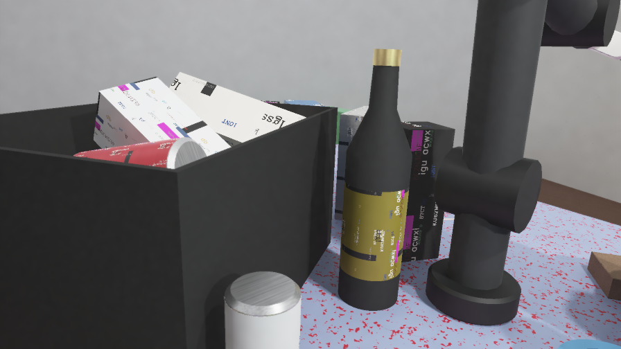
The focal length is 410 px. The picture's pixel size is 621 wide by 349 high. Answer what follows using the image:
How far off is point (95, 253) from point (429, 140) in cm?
43.6

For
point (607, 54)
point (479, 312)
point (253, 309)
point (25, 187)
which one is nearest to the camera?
point (253, 309)

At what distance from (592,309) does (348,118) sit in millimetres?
439

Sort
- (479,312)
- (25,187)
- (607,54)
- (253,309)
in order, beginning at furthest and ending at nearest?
(607,54) > (479,312) > (25,187) > (253,309)

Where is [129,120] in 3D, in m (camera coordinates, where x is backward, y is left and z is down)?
(-0.415, 0.182, -0.055)

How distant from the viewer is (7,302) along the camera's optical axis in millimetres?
326

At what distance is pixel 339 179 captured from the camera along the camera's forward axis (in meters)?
0.747

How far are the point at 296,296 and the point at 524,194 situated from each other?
29.1cm

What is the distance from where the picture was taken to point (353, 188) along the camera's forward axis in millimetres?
465

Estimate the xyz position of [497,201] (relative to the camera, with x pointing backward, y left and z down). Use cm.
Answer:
(-43.2, -19.7, 2.9)

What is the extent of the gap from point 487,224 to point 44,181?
0.423 meters

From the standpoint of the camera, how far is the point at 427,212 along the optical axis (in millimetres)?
602

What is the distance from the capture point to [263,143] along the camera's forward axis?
36.3cm

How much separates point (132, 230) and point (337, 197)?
20.36 inches

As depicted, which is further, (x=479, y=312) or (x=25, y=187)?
(x=479, y=312)

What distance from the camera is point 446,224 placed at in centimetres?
76.5

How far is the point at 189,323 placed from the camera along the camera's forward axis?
27.9 cm

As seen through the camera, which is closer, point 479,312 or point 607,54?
point 479,312

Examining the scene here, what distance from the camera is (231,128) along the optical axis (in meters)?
0.567

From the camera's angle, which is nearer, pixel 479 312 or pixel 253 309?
pixel 253 309

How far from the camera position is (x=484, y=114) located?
1.410 feet

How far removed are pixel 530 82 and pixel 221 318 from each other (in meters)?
0.370

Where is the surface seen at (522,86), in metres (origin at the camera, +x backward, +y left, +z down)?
(-0.412, -0.212, -0.089)
